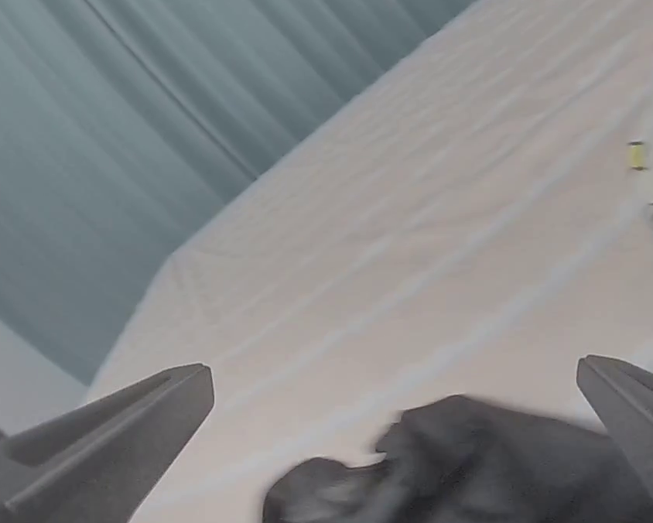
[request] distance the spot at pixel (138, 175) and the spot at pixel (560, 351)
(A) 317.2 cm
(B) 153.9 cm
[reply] B
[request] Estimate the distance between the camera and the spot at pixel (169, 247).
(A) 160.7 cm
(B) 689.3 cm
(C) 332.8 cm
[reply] A
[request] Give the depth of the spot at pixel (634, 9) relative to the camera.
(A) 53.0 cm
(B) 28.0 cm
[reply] B
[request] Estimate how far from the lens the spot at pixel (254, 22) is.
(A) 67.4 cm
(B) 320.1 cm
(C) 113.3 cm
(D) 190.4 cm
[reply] C
